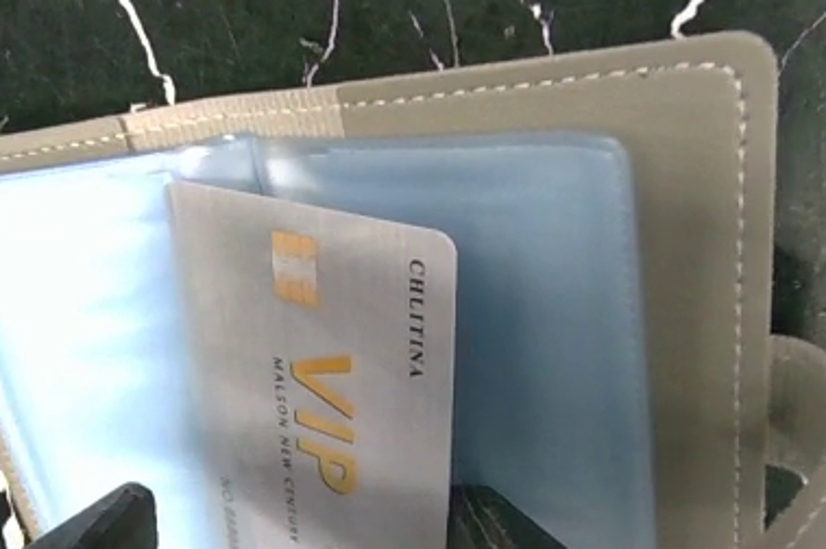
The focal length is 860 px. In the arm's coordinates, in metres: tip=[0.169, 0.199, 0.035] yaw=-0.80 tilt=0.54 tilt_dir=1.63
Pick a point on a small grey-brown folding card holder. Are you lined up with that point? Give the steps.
Small grey-brown folding card holder: pixel (746, 399)
Spot straight below the gripper: (303, 490)
Error right in the image ≈ 0.066 m
Error up in the image ≈ 0.028 m
Image right, in the arm's axes = (cos(yaw), sin(yaw)) = (cos(-0.80), sin(-0.80)) = (0.697, -0.717)
Image up, in the arm's axes = (-sin(yaw), cos(yaw)) = (0.717, 0.697)
Move = error right · image right + error up · image up = 0.066 · (0.697, -0.717) + 0.028 · (0.717, 0.697) = (0.066, -0.028) m
Goal = tip + move = (0.169, 0.199) + (0.066, -0.028) = (0.235, 0.171) m
Length of the move = √(0.066² + (-0.028)²) = 0.072 m
Lined up (within 0.02 m)? 0.072 ≥ 0.02, so no
